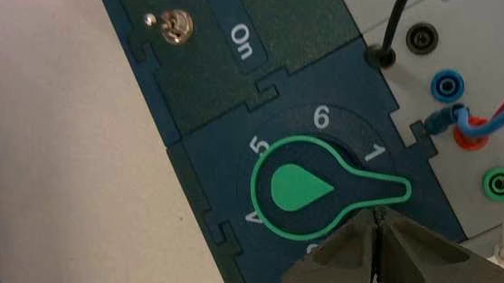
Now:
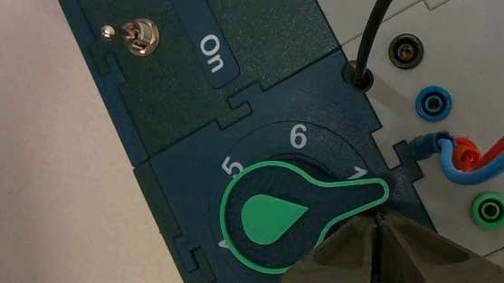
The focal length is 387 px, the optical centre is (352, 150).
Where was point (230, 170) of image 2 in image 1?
[257, 149]
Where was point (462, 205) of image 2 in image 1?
[474, 179]
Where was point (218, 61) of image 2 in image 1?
[247, 48]
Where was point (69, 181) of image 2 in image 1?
[94, 170]
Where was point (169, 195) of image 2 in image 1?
[200, 173]
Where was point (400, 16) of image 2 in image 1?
[416, 7]
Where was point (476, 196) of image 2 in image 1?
[487, 171]
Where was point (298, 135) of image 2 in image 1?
[321, 116]
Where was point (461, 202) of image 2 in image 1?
[472, 177]
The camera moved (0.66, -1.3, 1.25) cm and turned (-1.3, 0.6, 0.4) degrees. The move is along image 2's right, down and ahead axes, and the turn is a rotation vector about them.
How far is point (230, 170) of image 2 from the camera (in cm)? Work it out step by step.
In image 1: (257, 149)
Lens distortion: small
Corrected for the turn = (257, 149) rotated by (1.3, -0.6, -0.4) degrees = (253, 141)
Parallax in y = 141 - 170 = -29 px
Pixels from centre = 141 - 150 = -9 px
Depth = (focal length * move down - pixels from centre * move ahead) / parallax = (387 * (-1.3) - (-9) * 1.25) / (-29) = (-503.1 - (-11.25)) / (-29) = -491.85 / (-29) = 17.0 cm
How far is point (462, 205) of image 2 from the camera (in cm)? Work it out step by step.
In image 1: (474, 179)
Lens distortion: small
Corrected for the turn = (474, 179) rotated by (1.3, -0.6, -0.4) degrees = (470, 169)
Parallax in y = 169 - 205 = -36 px
Pixels from centre = 169 - 150 = 19 px
Depth = (focal length * move down - pixels from centre * move ahead) / parallax = (387 * (-1.3) - 19 * 1.25) / (-36) = (-503.1 - 23.75) / (-36) = -526.85 / (-36) = 14.6 cm
